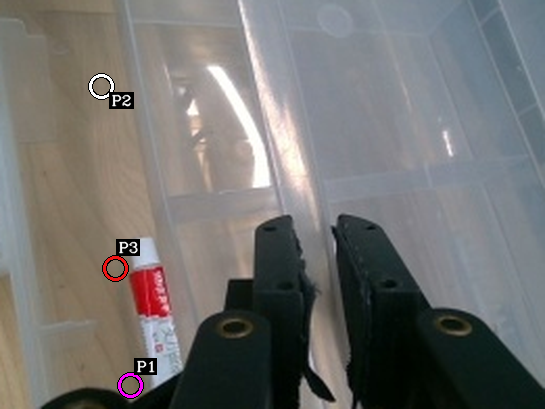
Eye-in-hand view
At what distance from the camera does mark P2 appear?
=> Around 295 mm
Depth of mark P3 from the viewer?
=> Around 259 mm
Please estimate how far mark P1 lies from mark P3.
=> Around 65 mm
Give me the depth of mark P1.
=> Around 240 mm
